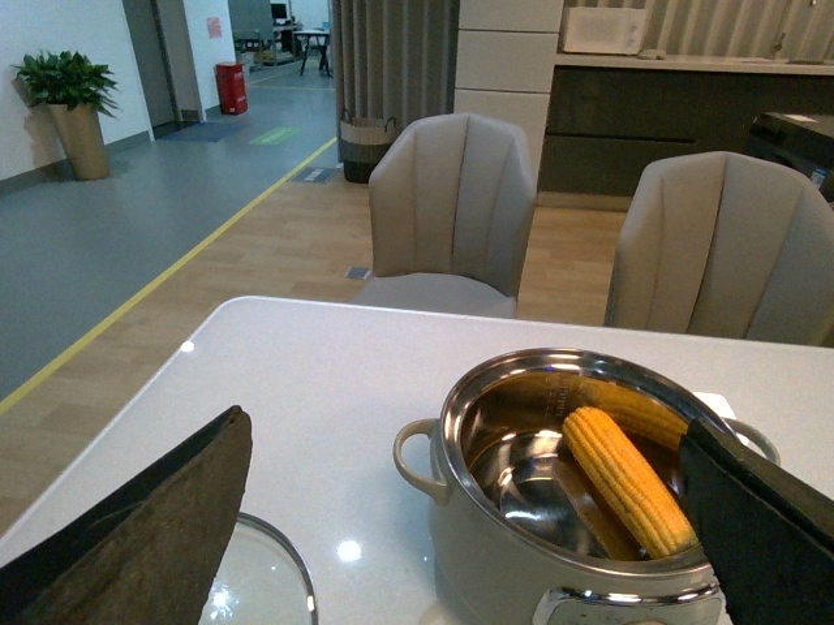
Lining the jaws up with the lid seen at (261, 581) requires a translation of 0.14 metres to the left and 0.35 metres down.
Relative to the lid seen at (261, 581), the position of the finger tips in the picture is higher.
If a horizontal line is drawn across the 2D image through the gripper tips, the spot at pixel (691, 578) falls below it.
